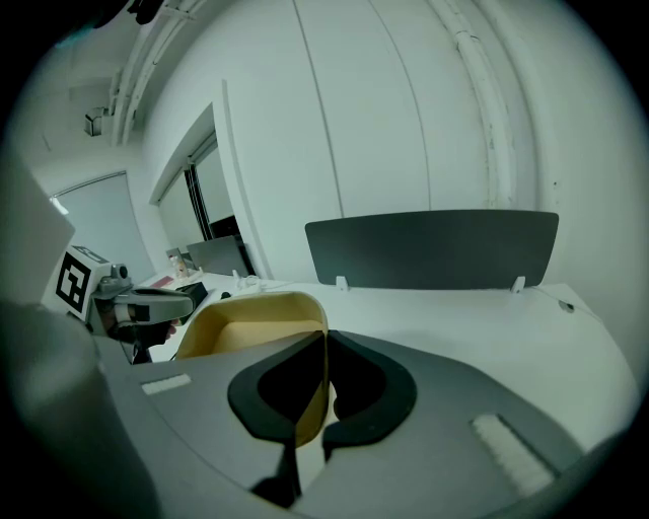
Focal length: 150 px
Please report the distance between the lens and point (337, 290).
A) 100 cm
B) 55 cm
B)
Please report the distance between the lens and point (390, 346).
A) 1 cm
B) 4 cm
C) 2 cm
D) 8 cm
D)
Please report the distance between the lens and point (209, 167).
A) 94 cm
B) 28 cm
C) 51 cm
D) 174 cm
A)
Please report the distance between the lens and point (196, 190).
A) 76 cm
B) 54 cm
C) 109 cm
C)
Please report the distance between the lens and point (388, 217).
A) 38 cm
B) 63 cm
A)
Please report the distance between the lens and point (327, 250).
A) 23 cm
B) 108 cm
C) 50 cm
C)
depth from camera for point (449, 214)
A) 15 cm
B) 135 cm
C) 31 cm
D) 64 cm
C)
Please determine how far apart point (449, 214) and point (390, 346) are.
A) 24 cm
B) 38 cm
B)
